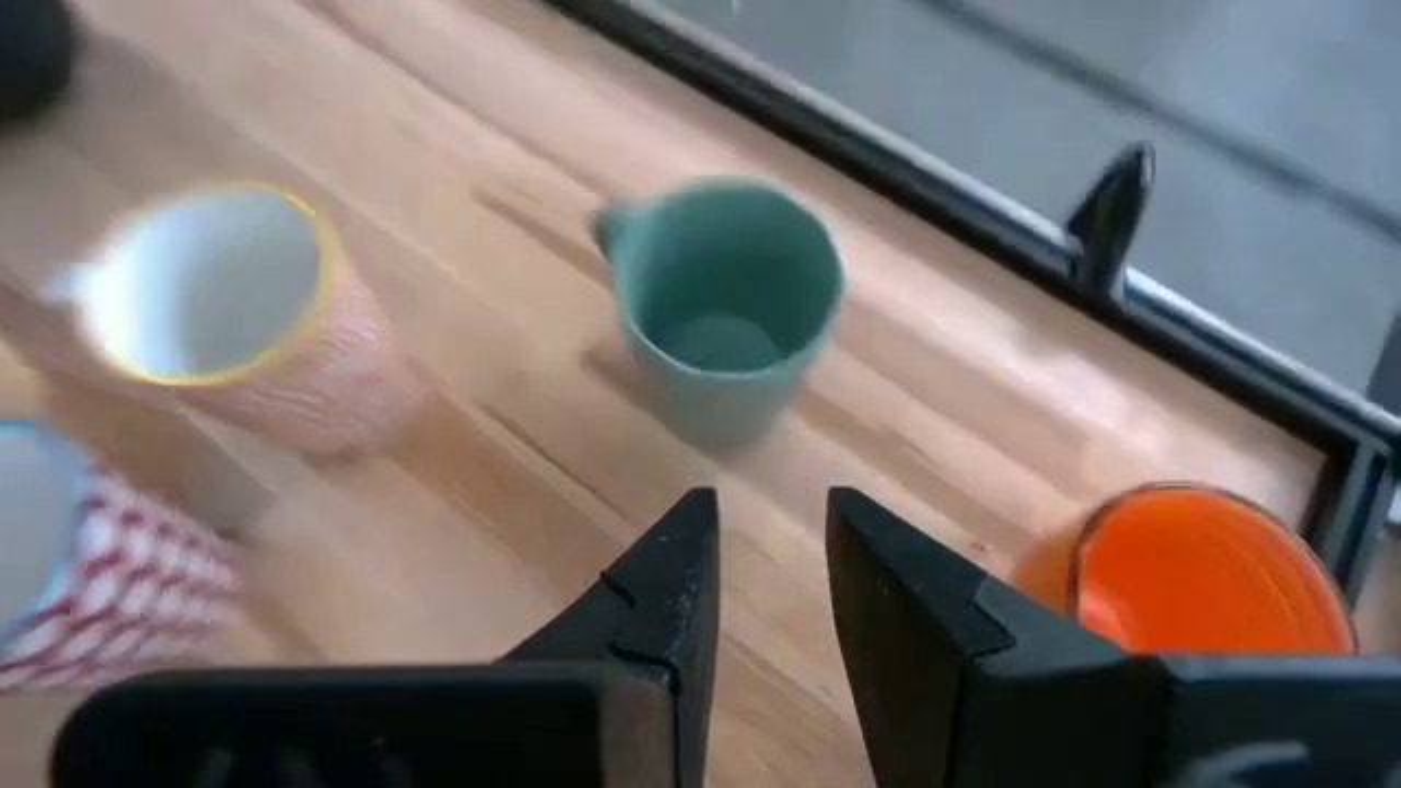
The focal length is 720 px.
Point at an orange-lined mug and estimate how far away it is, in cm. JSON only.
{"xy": [215, 294], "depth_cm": 26.9}
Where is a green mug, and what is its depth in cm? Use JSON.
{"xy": [716, 250], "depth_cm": 31.3}
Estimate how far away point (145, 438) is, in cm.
33.5
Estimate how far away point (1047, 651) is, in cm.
6.1
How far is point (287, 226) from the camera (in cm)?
27.2
